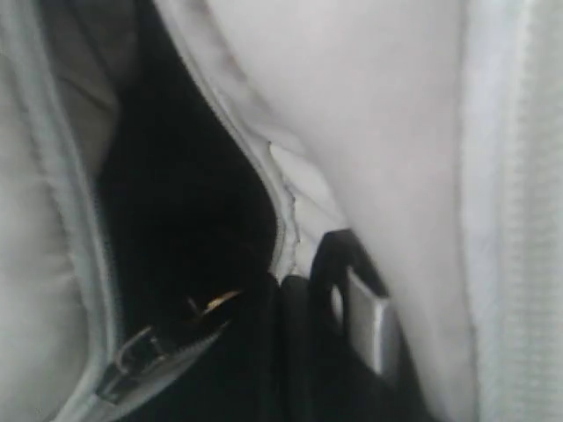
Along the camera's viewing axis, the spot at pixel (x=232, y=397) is 6.4 centimetres out.
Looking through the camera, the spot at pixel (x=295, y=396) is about 7.0 centimetres away.
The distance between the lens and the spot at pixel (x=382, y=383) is 7.0 centimetres.
